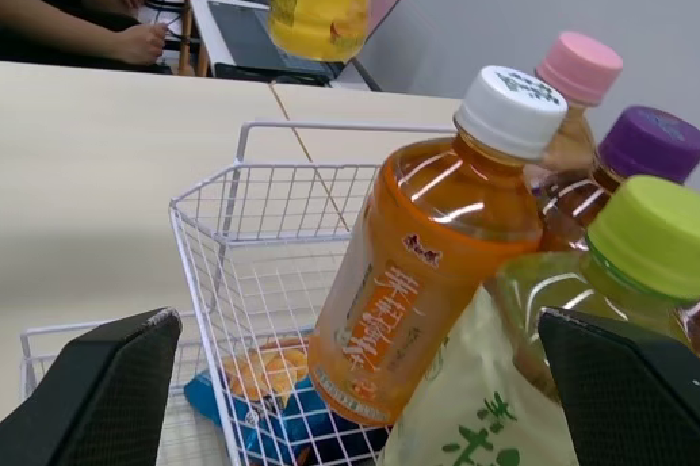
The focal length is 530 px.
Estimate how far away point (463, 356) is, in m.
0.174
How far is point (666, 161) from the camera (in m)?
0.189
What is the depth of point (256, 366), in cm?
34.9
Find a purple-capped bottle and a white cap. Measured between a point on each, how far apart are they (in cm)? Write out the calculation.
Purple-capped bottle: at (649, 142), depth ≈ 18.8 cm
White cap: at (511, 110), depth ≈ 17.0 cm
Offset across the image ≈ 5.7 cm
Depth offset = 18.8 - 17.0 = 1.8 cm
Distance = √(offset across the image² + depth offset²) = √(5.7² + 1.8²) = 6.0 cm
